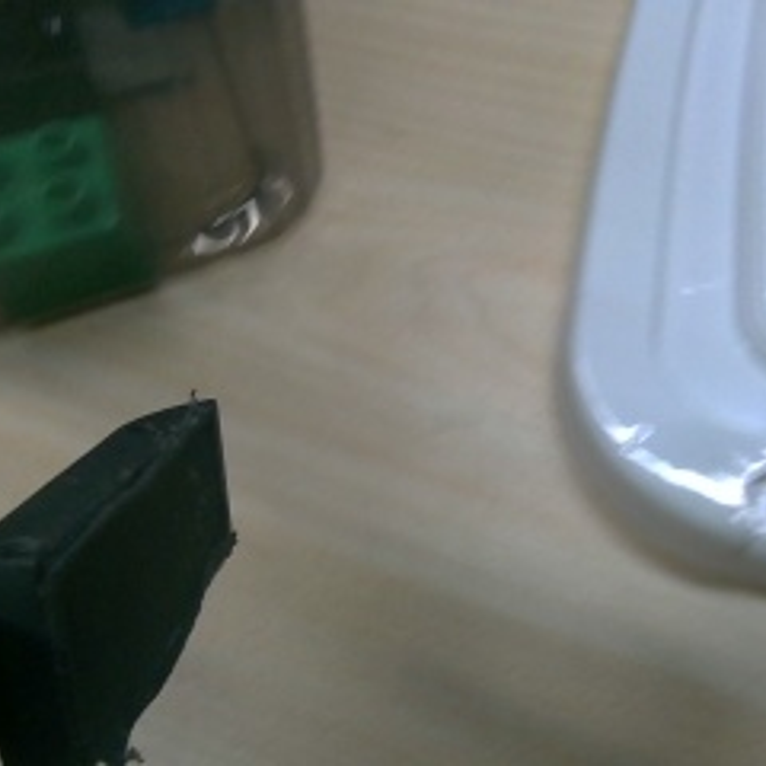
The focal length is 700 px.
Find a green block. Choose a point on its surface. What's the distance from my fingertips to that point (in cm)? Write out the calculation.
Where the fingertips would meet: at (525, 423), depth ≈ 11.2 cm
Green block: at (55, 253), depth ≈ 14.1 cm
Ahead = object depth - fingertip depth = 14.1 - 11.2 = 2.9 cm
Right of the fingertips ≈ -9.4 cm
Down from the fingertips ≈ -3.3 cm
Straight-line distance = √(ahead² + right² + down²) = √(2.9² + (-9.4)² + (-3.3)²) = 10.4 cm
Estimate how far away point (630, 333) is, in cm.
13.8
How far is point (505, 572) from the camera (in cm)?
12.6
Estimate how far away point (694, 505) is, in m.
0.121
